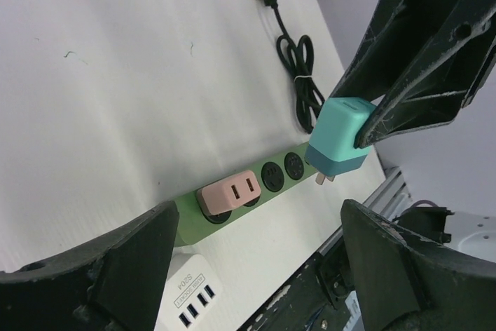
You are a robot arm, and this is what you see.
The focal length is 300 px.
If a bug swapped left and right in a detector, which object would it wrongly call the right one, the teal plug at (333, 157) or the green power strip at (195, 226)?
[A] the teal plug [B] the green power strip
[B] the green power strip

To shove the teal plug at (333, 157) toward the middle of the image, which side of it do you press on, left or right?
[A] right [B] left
[A] right

